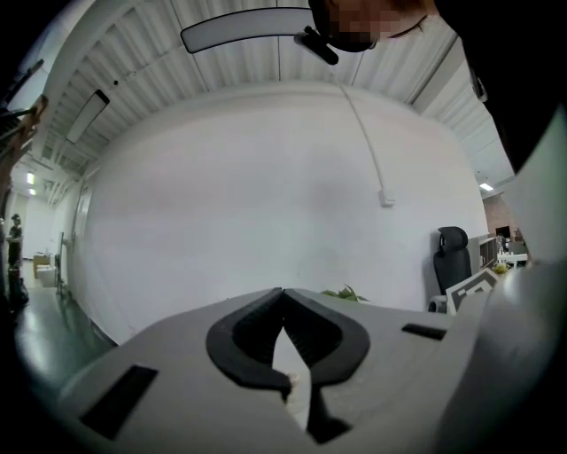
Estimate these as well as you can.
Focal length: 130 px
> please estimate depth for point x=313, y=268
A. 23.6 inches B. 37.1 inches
A.
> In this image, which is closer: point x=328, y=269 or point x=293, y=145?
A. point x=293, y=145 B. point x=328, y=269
B.
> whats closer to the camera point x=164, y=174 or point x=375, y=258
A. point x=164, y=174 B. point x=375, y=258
B.
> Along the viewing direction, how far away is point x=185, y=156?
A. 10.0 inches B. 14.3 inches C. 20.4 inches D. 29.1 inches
D.
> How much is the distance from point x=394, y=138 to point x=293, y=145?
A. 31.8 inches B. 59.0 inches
A.
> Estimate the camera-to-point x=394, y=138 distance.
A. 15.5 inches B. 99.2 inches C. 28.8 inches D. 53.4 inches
C.
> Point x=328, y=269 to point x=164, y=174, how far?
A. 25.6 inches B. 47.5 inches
B.
